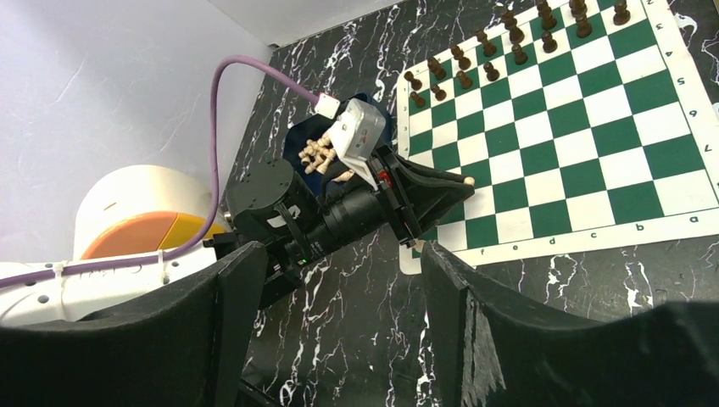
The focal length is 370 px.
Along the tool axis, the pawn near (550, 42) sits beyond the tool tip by 35.2 cm.
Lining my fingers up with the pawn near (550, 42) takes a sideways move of 24.4 cm right.
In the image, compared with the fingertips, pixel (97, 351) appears lower.
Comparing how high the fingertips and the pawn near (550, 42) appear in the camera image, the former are lower.
